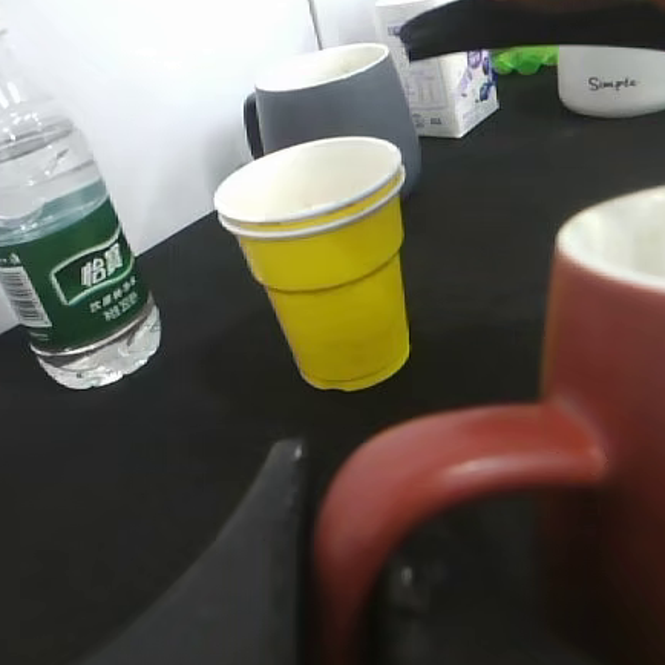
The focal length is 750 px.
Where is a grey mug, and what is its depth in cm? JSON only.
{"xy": [337, 106], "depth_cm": 40.9}
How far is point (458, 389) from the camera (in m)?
0.28
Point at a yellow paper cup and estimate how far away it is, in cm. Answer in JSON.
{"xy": [322, 259], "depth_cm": 26.6}
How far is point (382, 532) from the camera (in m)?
0.08
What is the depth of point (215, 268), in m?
0.42
